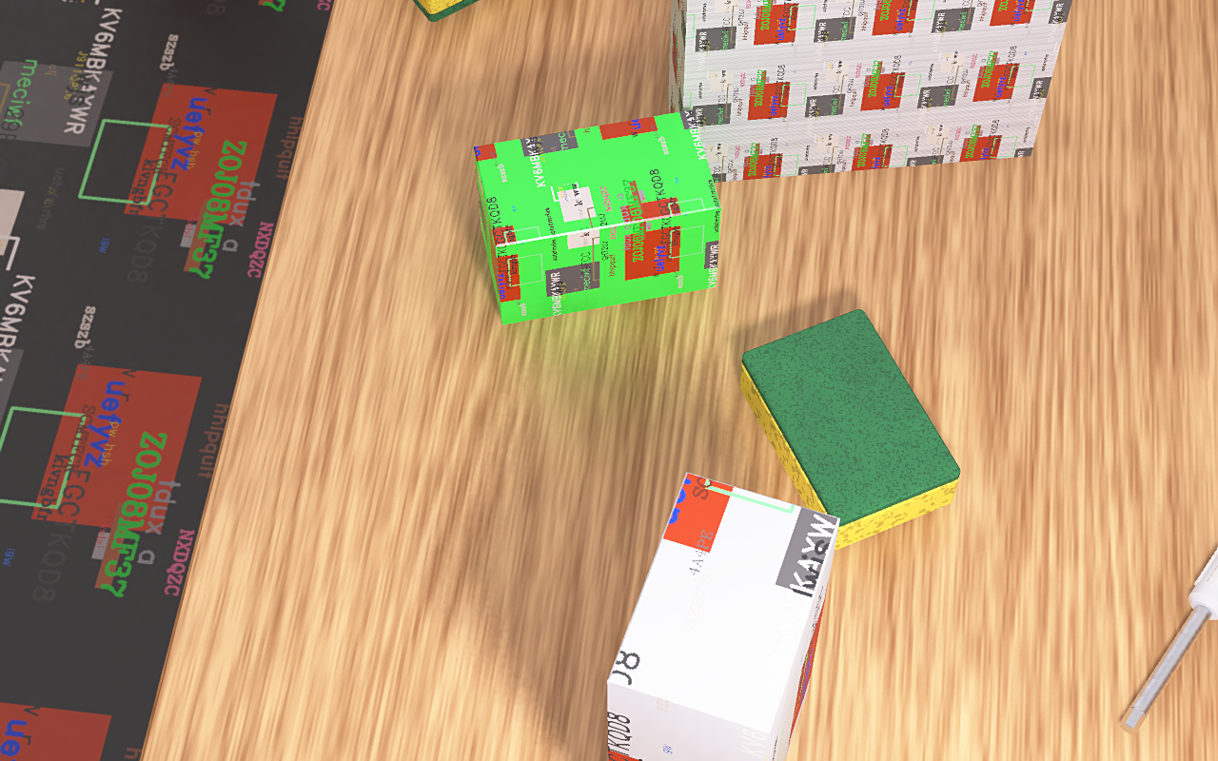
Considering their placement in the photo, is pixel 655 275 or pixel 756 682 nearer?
pixel 756 682

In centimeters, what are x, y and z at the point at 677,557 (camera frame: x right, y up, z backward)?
(2.7, -7.1, -85.5)

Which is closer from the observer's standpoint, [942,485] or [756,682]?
[756,682]

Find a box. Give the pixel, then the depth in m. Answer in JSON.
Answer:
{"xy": [722, 630], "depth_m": 0.838}

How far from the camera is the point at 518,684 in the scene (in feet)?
3.331

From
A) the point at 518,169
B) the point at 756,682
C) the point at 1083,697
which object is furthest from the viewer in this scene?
the point at 518,169

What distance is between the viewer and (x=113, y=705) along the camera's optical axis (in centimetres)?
189.2

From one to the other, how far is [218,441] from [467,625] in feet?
3.440

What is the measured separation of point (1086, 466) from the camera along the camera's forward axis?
3.531 feet

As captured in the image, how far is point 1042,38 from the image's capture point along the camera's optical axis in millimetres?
1093

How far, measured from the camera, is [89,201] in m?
2.184

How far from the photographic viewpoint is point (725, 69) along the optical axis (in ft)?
3.574

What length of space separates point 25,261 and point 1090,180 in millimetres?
1295

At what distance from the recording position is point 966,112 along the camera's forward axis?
1140mm

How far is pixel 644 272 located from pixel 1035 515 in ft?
0.771

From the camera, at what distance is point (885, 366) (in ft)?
3.513

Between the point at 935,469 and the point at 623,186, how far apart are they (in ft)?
0.695

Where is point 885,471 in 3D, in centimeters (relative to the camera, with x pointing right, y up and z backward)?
(13.5, -4.4, -103.9)
